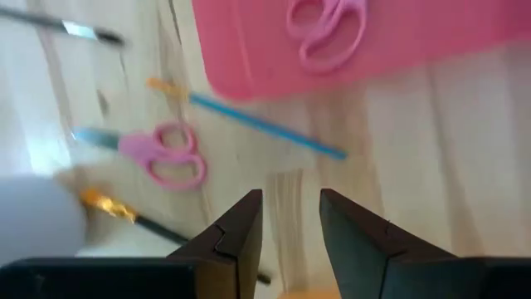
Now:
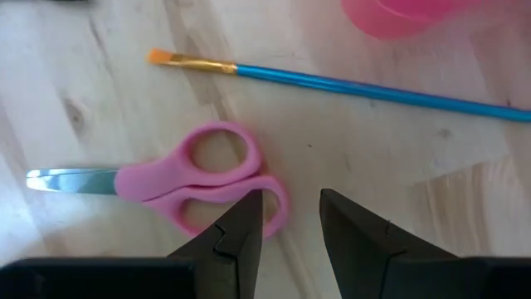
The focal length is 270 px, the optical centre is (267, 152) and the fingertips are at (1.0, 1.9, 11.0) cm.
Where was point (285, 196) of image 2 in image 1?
[203, 166]
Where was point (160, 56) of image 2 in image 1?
[153, 82]
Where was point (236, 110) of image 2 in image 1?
[187, 119]
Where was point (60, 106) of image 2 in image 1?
[96, 97]
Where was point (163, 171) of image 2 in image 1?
[144, 143]
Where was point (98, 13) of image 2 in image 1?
[126, 54]
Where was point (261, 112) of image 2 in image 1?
[200, 122]
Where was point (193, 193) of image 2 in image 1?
[158, 157]
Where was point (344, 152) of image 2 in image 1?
[237, 150]
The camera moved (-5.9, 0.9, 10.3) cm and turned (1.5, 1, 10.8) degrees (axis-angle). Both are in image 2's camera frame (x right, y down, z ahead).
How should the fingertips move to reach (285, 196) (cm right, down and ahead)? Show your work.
Same point in image 1: (203, 166)
Lens distortion: small
Without the rotation = (203, 166) rotated by (-1.5, -1, -10.8) degrees = (202, 185)
Shift in x = 202 − 285 = -83 px
Pixels from centre = 202 − 267 = -65 px
Depth = (focal length × move right − pixels from centre × move ahead) / shift = (270 × (-5.9) − (-65) × 10.3) / (-83) = (-1593 − (-669.5)) / (-83) = -923.5 / (-83) = 11.1 cm
Right of the camera = (x − centre x) × depth / focal length = (285 − 267) × 11.1 / 270 = 0.7 cm
Down from the camera = (y − centre y) × depth / focal length = (196 − 152) × 11.1 / 270 = 1.8 cm
Offset = (right, down, depth) − fingertips = (0.7, 1.8, 11.1) − (1.0, 1.9, 11.0) = (-0.3, -0.1, 0.1) cm
Is that point where the fingertips would close? yes
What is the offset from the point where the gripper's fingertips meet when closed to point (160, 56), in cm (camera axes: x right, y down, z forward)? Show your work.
Same point in image 1: (153, 82)
Lens distortion: small
Without the rotation = (153, 82) rotated by (-1.5, -1, -10.8) degrees = (138, 112)
Shift in y = 112 − 56 = 56 px
Pixels from centre = 112 − 152 = -40 px
Depth = (focal length × move down − pixels from centre × move ahead) / shift = (270 × 0.9 − (-40) × 10.3) / 56 = (243 − (-412)) / 56 = 655 / 56 = 11.7 cm
Right of the camera = (x − centre x) × depth / focal length = (160 − 267) × 11.7 / 270 = -4.6 cm
Down from the camera = (y − centre y) × depth / focal length = (56 − 152) × 11.7 / 270 = -4.2 cm
Offset = (right, down, depth) − fingertips = (-4.6, -4.2, 11.7) − (1.0, 1.9, 11.0) = (-5.6, -6.1, 0.7) cm
Is that point where the fingertips would close? no
